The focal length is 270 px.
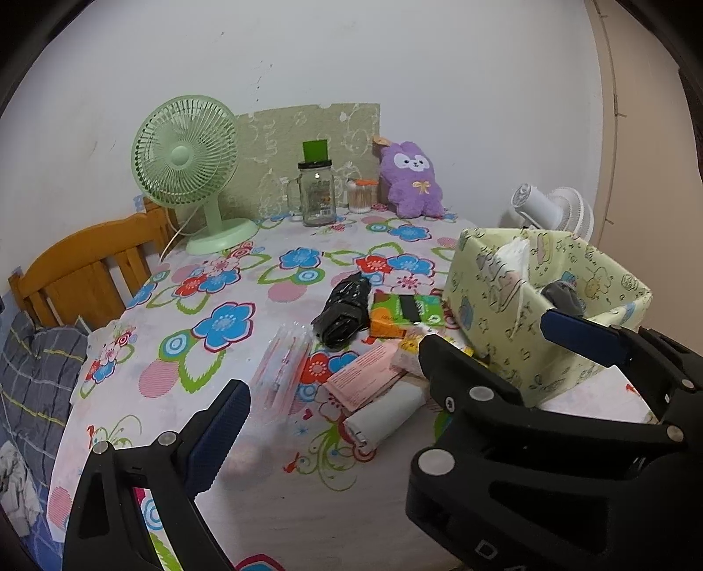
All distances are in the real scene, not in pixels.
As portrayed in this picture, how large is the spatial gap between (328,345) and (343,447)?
97 mm

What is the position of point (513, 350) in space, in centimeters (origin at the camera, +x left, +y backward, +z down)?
(-12.1, -17.9, 3.3)

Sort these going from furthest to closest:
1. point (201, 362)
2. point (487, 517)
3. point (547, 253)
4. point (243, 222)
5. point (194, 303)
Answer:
point (243, 222) → point (194, 303) → point (547, 253) → point (201, 362) → point (487, 517)

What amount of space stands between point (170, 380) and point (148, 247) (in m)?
0.580

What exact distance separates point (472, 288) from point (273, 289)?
0.825 feet

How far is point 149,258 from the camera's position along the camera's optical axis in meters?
0.602

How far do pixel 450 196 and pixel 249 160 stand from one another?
576 millimetres

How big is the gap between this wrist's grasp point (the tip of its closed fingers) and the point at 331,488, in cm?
9.1

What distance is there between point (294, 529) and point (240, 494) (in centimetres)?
4.6

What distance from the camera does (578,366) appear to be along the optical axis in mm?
153

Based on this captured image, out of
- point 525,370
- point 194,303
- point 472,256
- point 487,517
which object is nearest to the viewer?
point 487,517

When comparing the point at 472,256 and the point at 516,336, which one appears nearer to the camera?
the point at 516,336

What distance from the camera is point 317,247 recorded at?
46.8 cm

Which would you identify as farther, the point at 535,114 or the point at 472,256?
the point at 535,114

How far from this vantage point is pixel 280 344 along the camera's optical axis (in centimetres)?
23.8

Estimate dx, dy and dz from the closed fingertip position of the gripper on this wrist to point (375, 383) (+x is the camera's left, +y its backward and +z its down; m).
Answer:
(-0.017, -0.082, 0.027)

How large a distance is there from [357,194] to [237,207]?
0.308m

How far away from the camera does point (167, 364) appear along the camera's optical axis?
244 millimetres

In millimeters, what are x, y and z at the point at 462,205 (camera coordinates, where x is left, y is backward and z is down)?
(-338, -757, -317)

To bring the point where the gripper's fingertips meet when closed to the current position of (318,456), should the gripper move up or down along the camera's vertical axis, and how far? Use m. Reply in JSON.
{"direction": "down", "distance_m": 0.072}

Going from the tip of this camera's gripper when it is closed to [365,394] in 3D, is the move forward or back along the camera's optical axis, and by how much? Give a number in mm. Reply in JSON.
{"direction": "forward", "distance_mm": 75}

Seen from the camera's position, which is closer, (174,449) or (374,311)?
(174,449)

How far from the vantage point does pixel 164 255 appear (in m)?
0.574

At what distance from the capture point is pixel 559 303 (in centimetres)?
24.8

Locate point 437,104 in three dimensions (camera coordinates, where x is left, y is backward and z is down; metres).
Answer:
(-0.227, -0.562, -0.556)

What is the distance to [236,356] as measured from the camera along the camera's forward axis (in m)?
0.256

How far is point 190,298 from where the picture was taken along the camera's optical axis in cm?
35.1
